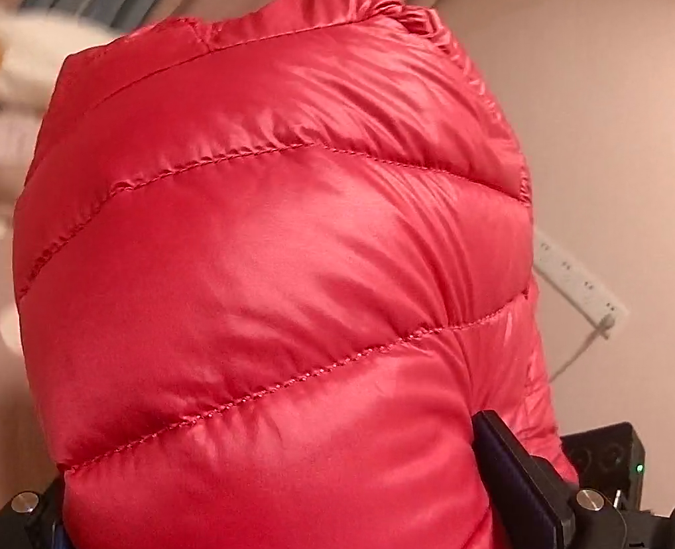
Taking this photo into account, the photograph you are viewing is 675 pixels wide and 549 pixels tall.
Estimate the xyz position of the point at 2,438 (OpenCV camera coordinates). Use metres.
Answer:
(-0.235, 0.113, 0.200)

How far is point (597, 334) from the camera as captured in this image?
870 mm

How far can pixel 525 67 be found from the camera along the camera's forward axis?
43.75 inches

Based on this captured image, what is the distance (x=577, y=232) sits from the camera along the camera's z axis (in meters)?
0.948

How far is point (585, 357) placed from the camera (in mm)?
871

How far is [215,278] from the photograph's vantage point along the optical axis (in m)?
0.066

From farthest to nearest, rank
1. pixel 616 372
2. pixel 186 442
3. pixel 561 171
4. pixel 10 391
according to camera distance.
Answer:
1. pixel 561 171
2. pixel 616 372
3. pixel 10 391
4. pixel 186 442

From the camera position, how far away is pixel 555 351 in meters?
0.905

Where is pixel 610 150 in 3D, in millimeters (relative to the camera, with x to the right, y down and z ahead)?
(771, -358, 930)

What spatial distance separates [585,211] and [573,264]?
15.7cm

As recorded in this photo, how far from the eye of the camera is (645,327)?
806 mm

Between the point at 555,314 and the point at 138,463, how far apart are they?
3.436ft

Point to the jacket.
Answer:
(284, 311)

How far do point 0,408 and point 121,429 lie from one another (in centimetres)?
27.2

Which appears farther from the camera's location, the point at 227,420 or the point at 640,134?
the point at 640,134

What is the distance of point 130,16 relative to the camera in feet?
2.912

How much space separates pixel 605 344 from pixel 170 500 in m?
1.065

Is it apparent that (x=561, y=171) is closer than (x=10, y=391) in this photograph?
No
